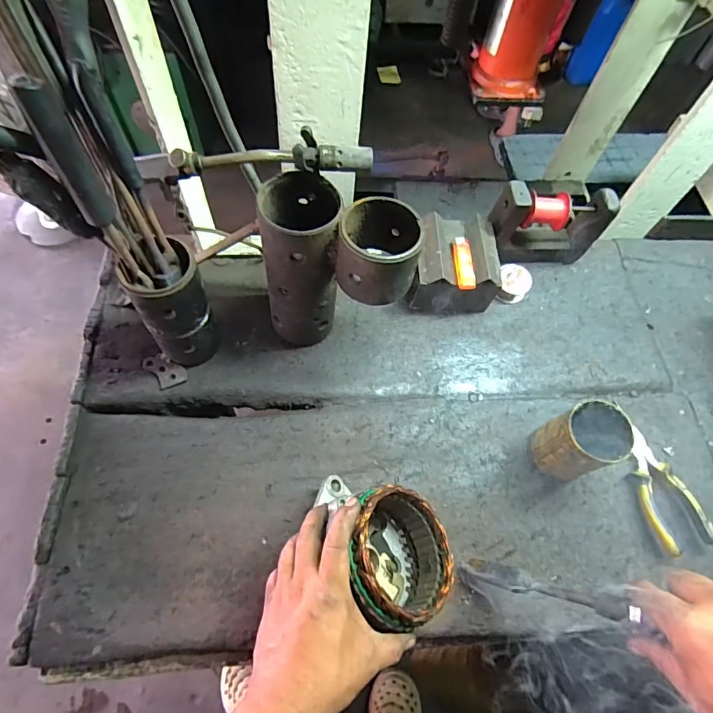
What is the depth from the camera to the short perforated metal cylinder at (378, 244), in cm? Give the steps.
Opposite edges: (378, 196), (378, 306)
Real size across the line of sight ≈ 11.8 cm
Size in pixels = 306 - 196 = 110 px
Focal length ≈ 450 px
Distance = focal length · real size / size in pixels = 450 · 11.8 / 110 = 48.3 cm
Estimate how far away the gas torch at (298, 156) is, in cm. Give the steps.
Opposite edges: (169, 152), (372, 149)
Real size across the line of sight ≈ 21.1 cm
Size in pixels = √((372 - 169)² + (152 - 149)²) = 203 px
Distance = focal length · real size / size in pixels = 450 · 21.1 / 203 = 46.8 cm
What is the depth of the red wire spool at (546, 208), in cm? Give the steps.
Opposite edges: (525, 218), (571, 218)
Real size across the line of sight ≈ 6.7 cm
Size in pixels = 571 - 525 = 46 px
Distance = focal length · real size / size in pixels = 450 · 6.7 / 46 = 65.5 cm
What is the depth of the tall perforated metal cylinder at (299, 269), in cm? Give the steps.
Opposite edges: (299, 171), (299, 347)
Real size across the line of sight ≈ 22.4 cm
Size in pixels = 347 - 171 = 176 px
Distance = focal length · real size / size in pixels = 450 · 22.4 / 176 = 57.3 cm
